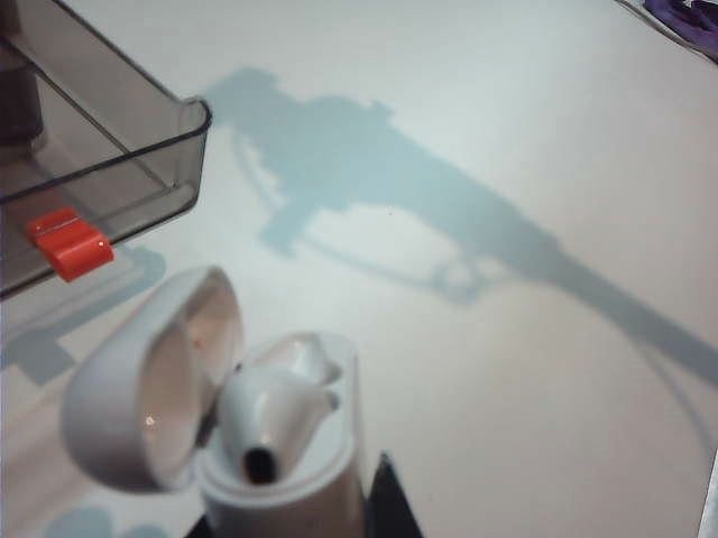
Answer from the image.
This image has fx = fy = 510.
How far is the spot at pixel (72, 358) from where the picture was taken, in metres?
0.210 m from the camera.
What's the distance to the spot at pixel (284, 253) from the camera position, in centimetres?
Maybe 28.1 cm.
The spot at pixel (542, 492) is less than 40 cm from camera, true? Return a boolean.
true
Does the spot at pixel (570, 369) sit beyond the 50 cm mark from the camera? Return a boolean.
false
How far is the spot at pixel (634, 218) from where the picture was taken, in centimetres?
Depth: 42.2 cm.
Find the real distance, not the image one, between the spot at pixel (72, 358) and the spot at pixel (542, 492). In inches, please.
I'd say 8.4 in.
